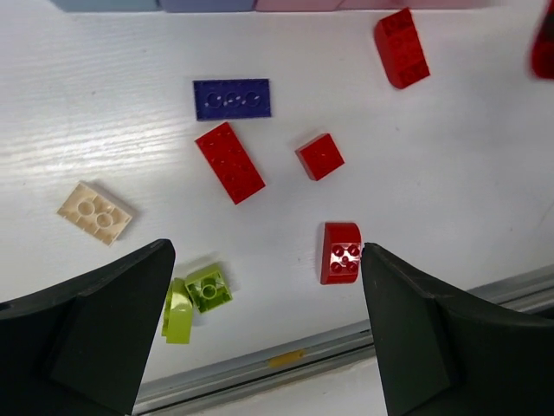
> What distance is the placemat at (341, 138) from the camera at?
not in view
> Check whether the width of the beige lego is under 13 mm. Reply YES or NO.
NO
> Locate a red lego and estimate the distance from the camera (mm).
(342, 253), 324 mm
